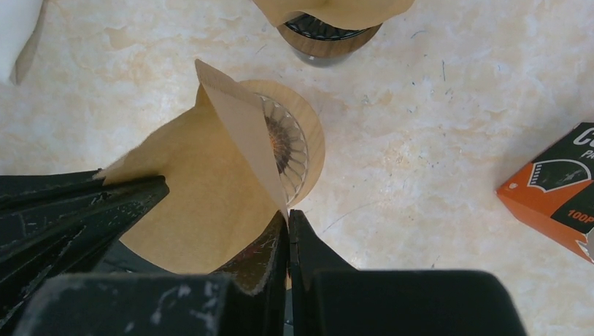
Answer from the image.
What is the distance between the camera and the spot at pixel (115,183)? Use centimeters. That's 12.0 cm.
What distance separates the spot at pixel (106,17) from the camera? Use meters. 0.402 m, roughly.
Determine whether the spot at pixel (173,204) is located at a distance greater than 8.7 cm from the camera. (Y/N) Y
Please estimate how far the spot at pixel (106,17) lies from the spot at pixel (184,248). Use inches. Just about 14.8 in.
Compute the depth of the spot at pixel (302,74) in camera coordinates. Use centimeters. I'd estimate 40.0 cm.
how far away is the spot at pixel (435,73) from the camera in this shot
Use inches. Its depth is about 15.3 in.
